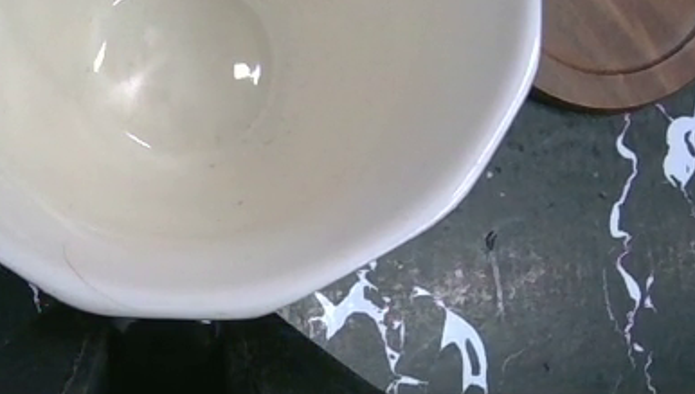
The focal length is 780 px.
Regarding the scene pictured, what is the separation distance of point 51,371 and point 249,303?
23mm

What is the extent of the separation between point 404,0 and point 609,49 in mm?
153

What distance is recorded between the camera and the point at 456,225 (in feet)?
0.776

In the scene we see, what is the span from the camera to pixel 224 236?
0.102 metres

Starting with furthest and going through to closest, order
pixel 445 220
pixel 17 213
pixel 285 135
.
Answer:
1. pixel 445 220
2. pixel 285 135
3. pixel 17 213

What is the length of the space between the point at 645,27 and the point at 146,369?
19.2cm

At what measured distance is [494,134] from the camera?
90 millimetres

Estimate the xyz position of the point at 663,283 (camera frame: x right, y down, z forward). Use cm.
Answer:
(9.2, 2.6, 25.9)

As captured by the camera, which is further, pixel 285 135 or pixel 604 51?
pixel 604 51

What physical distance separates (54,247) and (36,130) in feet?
0.065

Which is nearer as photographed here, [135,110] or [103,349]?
[103,349]

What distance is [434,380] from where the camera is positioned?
23.8cm

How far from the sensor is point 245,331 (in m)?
0.103

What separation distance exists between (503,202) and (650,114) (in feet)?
0.174

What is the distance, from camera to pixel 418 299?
23.4 cm

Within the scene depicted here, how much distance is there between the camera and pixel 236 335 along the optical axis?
3.87 inches

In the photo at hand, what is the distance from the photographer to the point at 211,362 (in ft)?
0.346

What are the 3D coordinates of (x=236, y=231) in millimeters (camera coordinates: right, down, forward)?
(-15, 5, 103)

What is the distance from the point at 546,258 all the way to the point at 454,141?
0.528 ft

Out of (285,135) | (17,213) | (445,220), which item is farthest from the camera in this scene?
(445,220)

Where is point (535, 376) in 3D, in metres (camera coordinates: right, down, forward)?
(0.053, 0.053, 0.248)

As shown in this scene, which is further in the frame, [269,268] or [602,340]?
[602,340]

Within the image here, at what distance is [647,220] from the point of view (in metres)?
0.256
